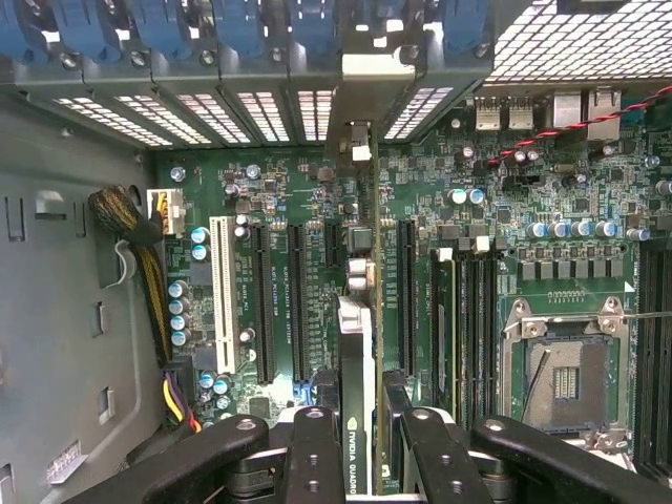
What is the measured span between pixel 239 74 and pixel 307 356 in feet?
0.525

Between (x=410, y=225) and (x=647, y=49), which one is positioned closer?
(x=647, y=49)

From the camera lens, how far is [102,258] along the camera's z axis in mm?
180

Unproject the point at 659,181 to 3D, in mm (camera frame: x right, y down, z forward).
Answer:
(190, -45, 239)

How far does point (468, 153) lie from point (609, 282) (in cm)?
11.6

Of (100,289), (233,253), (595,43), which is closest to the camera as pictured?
(595,43)

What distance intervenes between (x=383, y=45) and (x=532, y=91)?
4.78 inches

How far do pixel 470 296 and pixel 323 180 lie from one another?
0.107 meters

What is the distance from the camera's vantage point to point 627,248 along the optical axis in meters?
0.242

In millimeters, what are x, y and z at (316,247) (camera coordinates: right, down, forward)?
(-10, -6, 236)

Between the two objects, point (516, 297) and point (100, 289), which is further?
point (516, 297)

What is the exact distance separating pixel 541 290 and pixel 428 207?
0.272 feet

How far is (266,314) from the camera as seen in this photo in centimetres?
23.4

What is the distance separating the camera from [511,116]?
0.717 ft

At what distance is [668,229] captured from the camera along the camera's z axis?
0.238 meters

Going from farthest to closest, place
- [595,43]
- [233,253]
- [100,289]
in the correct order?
[233,253]
[100,289]
[595,43]

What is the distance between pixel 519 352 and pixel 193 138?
216mm

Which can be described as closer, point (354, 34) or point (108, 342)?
point (354, 34)

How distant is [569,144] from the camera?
0.221 metres

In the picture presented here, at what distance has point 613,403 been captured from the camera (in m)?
0.248

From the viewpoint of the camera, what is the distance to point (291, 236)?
228 mm

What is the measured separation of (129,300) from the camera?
206 mm

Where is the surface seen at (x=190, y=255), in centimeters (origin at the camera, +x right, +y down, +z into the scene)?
(-8.1, -0.1, 23.2)
